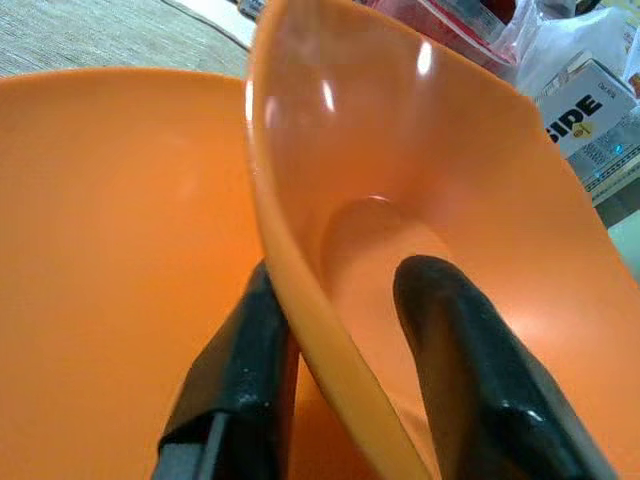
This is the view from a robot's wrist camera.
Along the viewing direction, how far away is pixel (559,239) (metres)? Estimated at 0.189 metres.
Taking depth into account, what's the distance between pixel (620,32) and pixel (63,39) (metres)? Roughly 0.336 metres.
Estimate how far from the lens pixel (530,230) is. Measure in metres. Depth: 0.192 metres.
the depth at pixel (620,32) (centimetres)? 27.3 centimetres, roughly.
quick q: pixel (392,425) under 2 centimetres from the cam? no
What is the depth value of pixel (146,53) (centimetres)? Roughly 21.7 centimetres.
